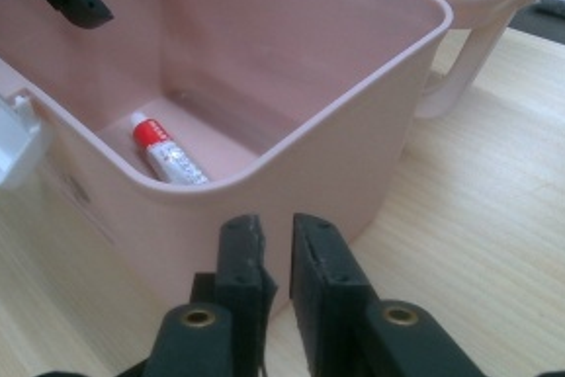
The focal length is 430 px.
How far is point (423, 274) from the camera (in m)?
0.245
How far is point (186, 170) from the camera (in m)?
0.281
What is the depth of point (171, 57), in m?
0.342
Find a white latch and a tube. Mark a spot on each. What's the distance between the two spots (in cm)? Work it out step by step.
White latch: at (2, 137), depth ≈ 17.0 cm
Tube: at (171, 155), depth ≈ 28.8 cm
Difference in the image plane ≈ 5.1 cm
Depth difference = 28.8 - 17.0 = 11.8 cm
Straight-line distance = sqrt(difference in the image plane^2 + depth difference^2) = sqrt(5.1^2 + 11.8^2) = 12.9 cm
